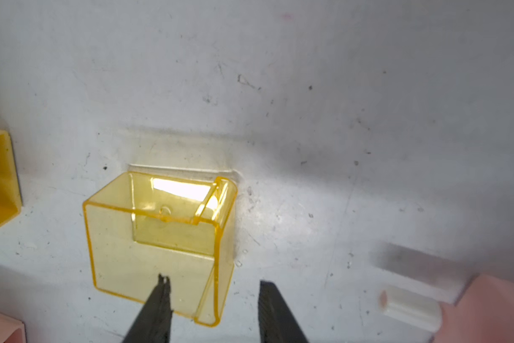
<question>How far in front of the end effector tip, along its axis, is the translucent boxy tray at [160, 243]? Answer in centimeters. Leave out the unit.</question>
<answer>4.5</answer>
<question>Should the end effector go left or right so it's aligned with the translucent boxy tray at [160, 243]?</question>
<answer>left</answer>
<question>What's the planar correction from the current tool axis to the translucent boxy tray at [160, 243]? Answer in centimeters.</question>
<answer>left: 3.0, down: 2.2</answer>
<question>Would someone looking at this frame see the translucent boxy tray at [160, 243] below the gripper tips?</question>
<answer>no</answer>
